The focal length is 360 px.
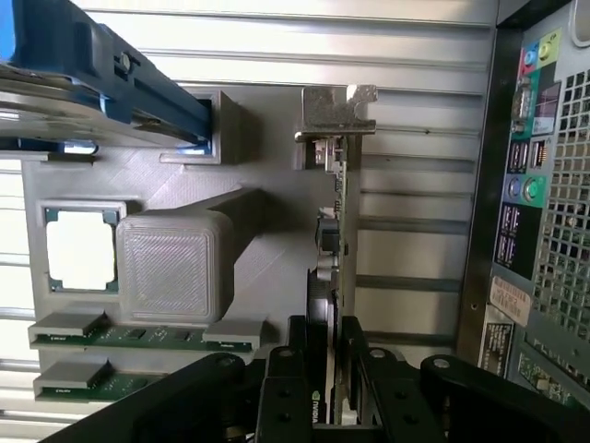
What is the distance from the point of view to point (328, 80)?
0.735ft

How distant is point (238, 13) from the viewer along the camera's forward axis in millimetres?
220

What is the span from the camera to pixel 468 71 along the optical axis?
22.0 cm

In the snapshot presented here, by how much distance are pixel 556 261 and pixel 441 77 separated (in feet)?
0.411

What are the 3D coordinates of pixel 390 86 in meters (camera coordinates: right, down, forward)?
(0.059, -0.086, 0.223)

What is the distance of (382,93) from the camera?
22.4 centimetres

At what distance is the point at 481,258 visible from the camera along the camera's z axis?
0.220 m

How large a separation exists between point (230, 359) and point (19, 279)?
0.750 ft

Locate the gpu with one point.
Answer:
(338, 199)

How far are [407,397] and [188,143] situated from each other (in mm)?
152

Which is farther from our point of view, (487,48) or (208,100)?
(487,48)

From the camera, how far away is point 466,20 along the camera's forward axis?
0.706 feet

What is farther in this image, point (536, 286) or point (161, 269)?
point (536, 286)

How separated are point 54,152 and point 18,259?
99mm

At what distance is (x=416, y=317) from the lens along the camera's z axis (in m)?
0.245

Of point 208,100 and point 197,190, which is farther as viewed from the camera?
point 197,190

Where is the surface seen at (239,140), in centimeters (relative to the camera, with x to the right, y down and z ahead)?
(-3.4, -5.3, 22.5)

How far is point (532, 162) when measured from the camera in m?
0.186
